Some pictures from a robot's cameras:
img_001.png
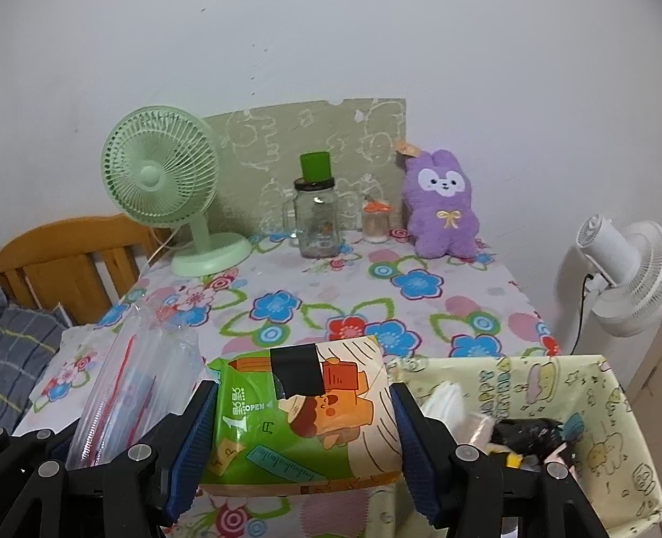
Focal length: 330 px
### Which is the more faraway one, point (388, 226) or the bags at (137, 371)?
point (388, 226)

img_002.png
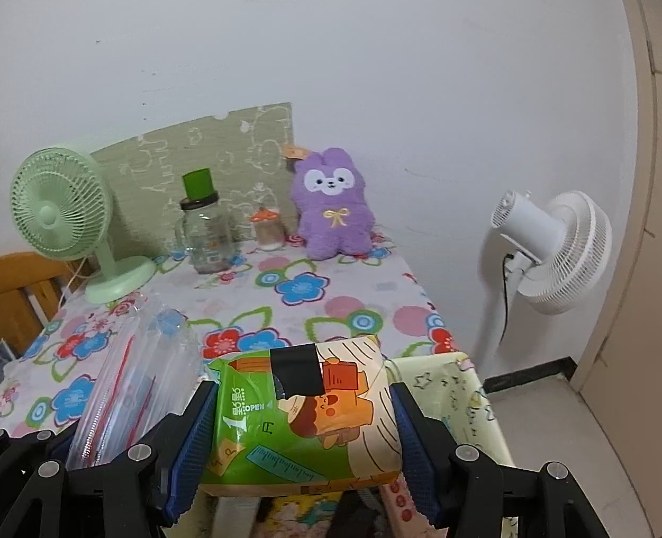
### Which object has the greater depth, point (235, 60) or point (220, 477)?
That would be point (235, 60).

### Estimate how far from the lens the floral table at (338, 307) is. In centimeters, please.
44.2 centimetres, roughly.

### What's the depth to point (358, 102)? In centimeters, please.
59.6 centimetres or so.

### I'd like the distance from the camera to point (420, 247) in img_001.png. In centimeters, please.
Depth: 56.6 centimetres.

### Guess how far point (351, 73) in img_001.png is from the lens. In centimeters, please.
Somewhere near 56.0 centimetres.

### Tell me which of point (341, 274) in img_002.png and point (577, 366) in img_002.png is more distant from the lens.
The more distant is point (577, 366) in img_002.png.

